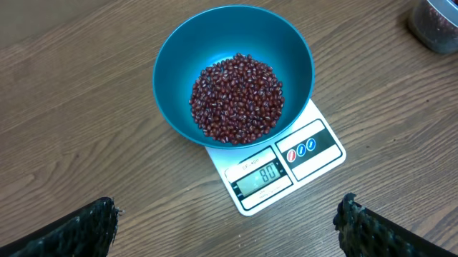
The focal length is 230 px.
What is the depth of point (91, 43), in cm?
40.0
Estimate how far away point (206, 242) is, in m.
0.286
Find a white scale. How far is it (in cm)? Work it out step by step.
Pixel: (266, 170)
Edge pixels: (224, 184), (330, 128)
Span in pixels = √((330 − 224)² + (184 − 128)²) = 120 px
True span ≈ 15.1 cm
Depth = focal length × true span / span in pixels = 230 × 15.1 / 120 = 28.9 cm
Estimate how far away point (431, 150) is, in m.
0.295
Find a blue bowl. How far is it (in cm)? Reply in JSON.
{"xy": [231, 29], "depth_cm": 28.7}
